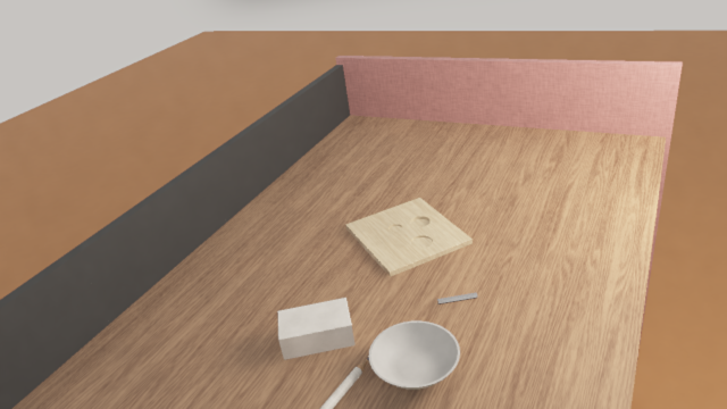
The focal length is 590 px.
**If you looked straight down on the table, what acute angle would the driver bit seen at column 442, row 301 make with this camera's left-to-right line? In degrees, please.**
6°

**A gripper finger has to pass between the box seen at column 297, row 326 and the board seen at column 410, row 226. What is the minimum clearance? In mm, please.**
117 mm

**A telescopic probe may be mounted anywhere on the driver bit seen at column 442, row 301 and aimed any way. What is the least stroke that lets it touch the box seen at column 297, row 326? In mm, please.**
142 mm

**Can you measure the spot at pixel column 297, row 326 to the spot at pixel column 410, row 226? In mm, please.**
343 mm

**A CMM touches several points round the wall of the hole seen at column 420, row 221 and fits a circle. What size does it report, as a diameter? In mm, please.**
39 mm

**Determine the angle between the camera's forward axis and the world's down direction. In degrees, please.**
60°

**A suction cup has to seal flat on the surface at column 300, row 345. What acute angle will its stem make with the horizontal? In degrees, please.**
0°

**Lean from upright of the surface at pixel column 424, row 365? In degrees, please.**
90°

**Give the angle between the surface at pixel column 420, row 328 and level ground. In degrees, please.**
54°

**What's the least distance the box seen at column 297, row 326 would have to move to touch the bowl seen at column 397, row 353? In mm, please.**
40 mm

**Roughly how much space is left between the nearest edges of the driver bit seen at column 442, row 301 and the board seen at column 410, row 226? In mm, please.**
102 mm

